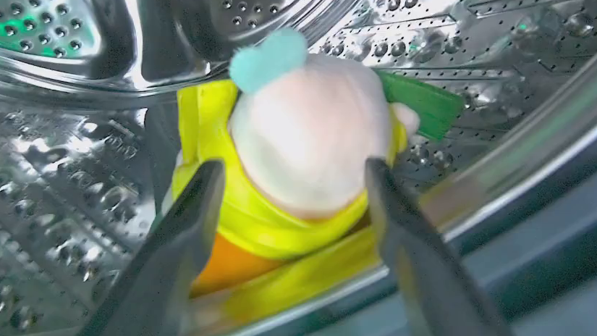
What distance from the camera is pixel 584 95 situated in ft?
0.403

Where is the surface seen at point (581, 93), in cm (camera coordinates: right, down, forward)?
(10.3, -2.7, 12.5)

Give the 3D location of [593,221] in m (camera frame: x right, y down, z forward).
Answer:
(0.089, 0.016, 0.106)

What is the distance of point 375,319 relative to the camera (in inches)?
5.03

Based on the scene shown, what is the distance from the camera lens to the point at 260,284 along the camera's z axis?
0.481 ft

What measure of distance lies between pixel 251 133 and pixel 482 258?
9.2 cm

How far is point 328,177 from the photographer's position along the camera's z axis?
0.132 metres

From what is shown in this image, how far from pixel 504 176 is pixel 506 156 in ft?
0.036

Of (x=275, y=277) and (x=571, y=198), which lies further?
(x=275, y=277)

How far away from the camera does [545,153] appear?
125 mm

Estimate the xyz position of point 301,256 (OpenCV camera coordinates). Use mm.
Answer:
(0, 37, 151)

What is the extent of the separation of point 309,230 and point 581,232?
0.090 m

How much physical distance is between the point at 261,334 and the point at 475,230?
3.40 inches

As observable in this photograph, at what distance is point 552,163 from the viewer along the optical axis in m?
0.120

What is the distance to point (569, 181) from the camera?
0.116 meters

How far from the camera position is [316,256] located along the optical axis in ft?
0.489

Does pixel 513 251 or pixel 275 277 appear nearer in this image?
pixel 513 251

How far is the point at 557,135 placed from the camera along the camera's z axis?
124mm

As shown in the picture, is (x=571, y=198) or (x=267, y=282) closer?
(x=571, y=198)

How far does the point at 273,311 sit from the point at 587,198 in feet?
0.368

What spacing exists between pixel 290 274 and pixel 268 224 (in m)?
0.023
